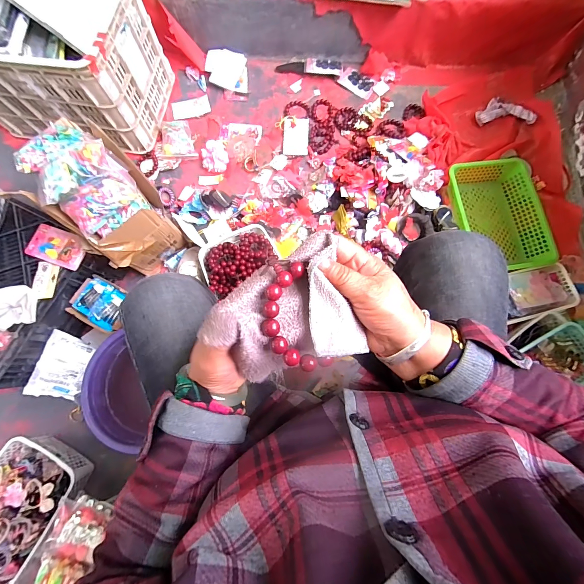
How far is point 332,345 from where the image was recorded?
251 millimetres

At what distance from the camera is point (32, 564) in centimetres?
65.6

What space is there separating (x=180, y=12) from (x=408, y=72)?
79.2 centimetres

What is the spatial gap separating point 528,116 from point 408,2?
1.774 feet

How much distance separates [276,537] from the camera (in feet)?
0.611

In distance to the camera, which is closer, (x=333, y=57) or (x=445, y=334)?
(x=445, y=334)

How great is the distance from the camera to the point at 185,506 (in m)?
0.268

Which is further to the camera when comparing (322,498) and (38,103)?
(38,103)

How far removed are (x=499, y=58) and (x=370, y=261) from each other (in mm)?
1286

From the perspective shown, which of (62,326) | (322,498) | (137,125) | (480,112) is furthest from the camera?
(480,112)

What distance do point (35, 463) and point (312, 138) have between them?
115.5cm

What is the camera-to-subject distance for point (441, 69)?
1.062 m

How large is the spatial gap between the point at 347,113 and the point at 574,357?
961 millimetres

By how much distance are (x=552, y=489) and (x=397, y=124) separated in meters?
1.090

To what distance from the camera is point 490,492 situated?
0.552 feet

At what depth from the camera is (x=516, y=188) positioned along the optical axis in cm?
91.1

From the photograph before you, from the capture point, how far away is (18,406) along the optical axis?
0.809m

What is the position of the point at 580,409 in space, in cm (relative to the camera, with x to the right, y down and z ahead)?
(25.4, 10.3, 25.9)

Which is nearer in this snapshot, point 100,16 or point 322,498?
point 322,498

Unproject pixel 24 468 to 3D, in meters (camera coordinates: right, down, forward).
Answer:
(-0.601, 0.397, 0.661)

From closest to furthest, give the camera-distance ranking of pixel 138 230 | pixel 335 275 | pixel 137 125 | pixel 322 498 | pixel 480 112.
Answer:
pixel 322 498 < pixel 335 275 < pixel 138 230 < pixel 137 125 < pixel 480 112

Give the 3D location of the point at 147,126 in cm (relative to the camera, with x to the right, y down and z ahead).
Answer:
(-45.8, -52.4, 93.5)

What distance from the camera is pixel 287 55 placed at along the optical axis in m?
1.066
